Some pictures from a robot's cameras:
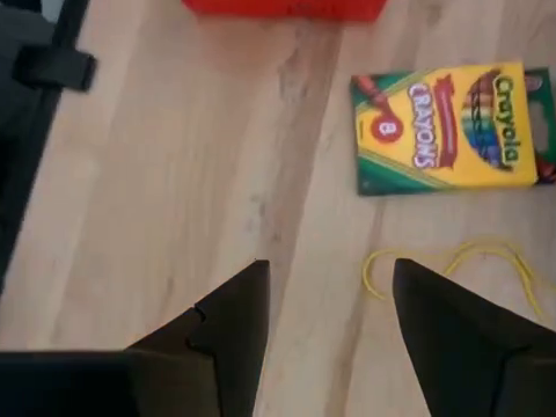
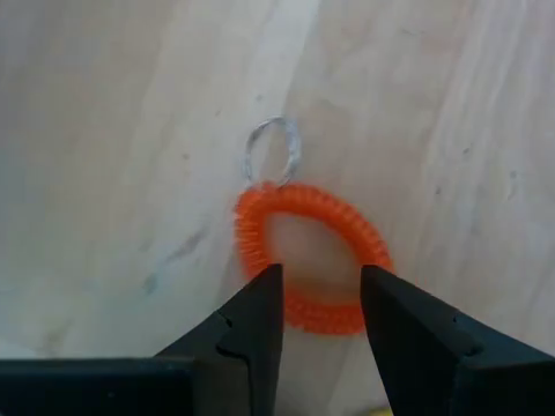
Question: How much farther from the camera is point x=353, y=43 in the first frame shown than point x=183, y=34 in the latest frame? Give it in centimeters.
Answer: 10.8 centimetres.

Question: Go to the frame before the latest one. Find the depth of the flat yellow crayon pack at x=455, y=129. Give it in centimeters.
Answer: Around 20.4 centimetres.

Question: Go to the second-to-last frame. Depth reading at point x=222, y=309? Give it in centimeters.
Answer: Around 7.3 centimetres.

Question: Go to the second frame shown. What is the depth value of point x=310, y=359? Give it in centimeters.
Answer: Around 11.6 centimetres.

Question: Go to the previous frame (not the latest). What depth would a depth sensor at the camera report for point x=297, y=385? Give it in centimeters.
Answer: Around 21.1 centimetres.

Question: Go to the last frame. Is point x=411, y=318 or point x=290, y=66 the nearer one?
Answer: Point x=411, y=318.

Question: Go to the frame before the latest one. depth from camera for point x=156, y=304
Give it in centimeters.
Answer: Around 23.1 centimetres.

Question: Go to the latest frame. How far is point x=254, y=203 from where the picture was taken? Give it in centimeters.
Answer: Around 11.8 centimetres.

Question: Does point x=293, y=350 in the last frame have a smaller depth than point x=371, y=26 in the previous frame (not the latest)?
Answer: Yes.

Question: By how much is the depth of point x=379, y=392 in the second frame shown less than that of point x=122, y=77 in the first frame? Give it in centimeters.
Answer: 14.3 centimetres.

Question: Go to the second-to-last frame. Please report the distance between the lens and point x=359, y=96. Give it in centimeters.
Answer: Around 21.6 centimetres.

